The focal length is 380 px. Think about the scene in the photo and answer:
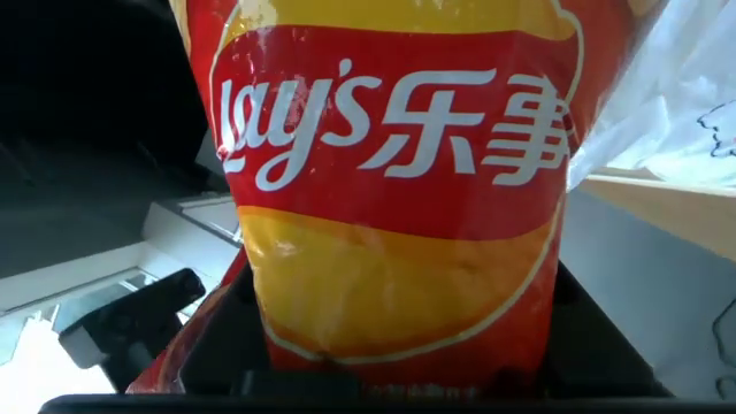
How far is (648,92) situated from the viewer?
1.229ft

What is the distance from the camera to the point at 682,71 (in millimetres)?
371

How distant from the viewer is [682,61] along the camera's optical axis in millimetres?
373

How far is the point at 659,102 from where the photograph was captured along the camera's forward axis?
37.2cm

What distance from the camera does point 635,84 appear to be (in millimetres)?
370

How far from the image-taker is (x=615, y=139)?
0.368 meters

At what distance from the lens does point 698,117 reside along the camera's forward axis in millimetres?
256

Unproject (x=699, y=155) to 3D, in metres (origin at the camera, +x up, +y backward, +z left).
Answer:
(0.039, -0.270, -0.238)

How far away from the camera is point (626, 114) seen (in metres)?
0.377

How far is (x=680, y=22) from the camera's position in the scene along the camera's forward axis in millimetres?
365
